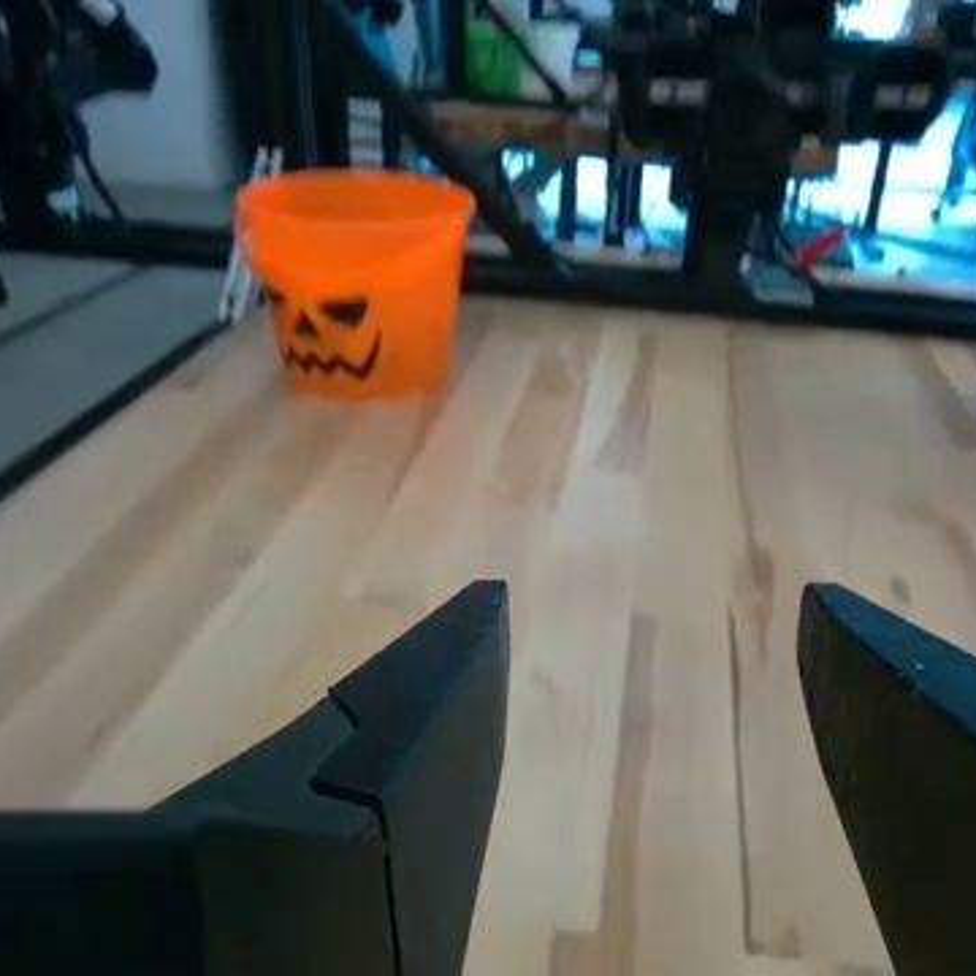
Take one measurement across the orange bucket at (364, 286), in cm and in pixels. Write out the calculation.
True span ~ 12.1 cm
Edge pixels: (261, 284), (459, 284)
Apparent span = 459 - 261 = 198 px
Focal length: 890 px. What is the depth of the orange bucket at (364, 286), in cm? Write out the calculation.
Distance from the camera = focal length * true span / apparent span = 890 * 12.1 / 198 = 54.4 cm
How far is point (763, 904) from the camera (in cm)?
26.8
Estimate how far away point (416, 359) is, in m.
0.566
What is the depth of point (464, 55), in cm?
194.8
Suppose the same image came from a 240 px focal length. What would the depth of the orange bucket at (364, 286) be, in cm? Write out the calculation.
Distance from the camera = focal length * true span / apparent span = 240 * 12.1 / 198 = 14.7 cm
